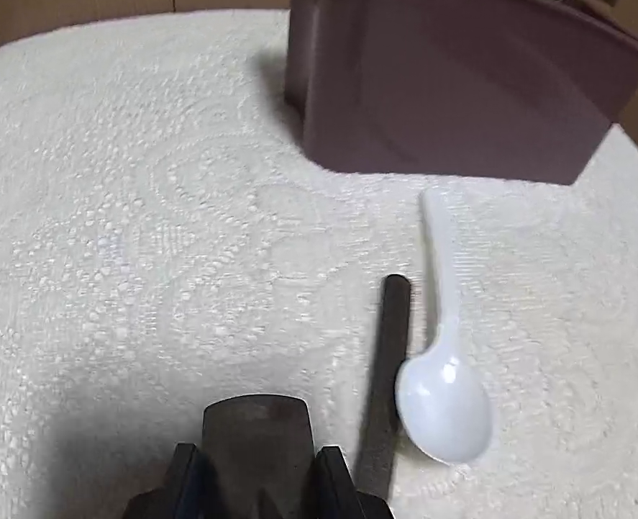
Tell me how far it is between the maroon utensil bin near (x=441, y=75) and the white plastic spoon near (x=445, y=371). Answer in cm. 11.8 cm
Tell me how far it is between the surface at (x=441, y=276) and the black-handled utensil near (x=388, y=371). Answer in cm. 5.2 cm
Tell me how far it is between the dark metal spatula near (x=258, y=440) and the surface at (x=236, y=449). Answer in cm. 0.6 cm
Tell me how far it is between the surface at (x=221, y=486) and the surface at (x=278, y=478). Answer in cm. 1.5 cm
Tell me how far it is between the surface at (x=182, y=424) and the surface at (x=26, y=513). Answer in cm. 5.9 cm
